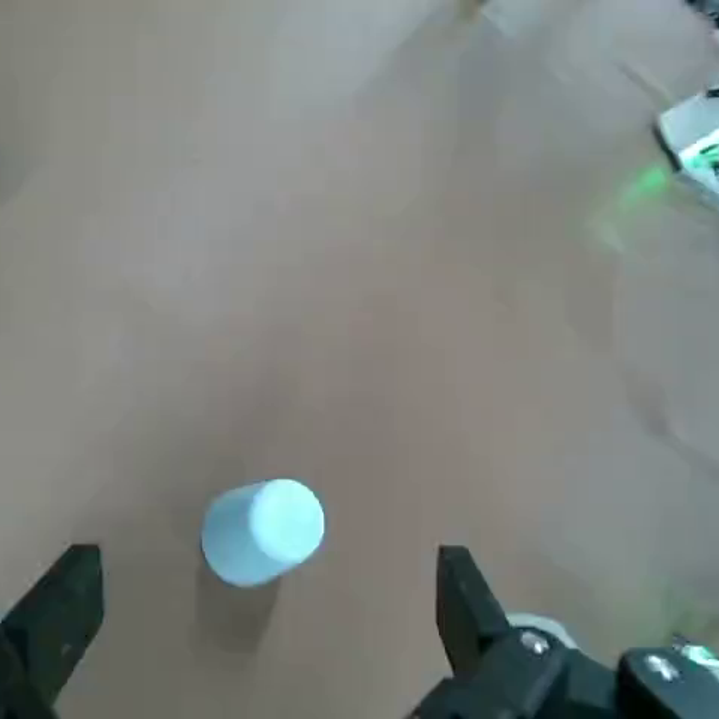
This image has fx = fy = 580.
**What would you say the width of the small pale-blue tapered plastic cup is?**
Roughly 6.6 cm

**For this image, determine the depth of the small pale-blue tapered plastic cup.**
Roughly 38.8 cm

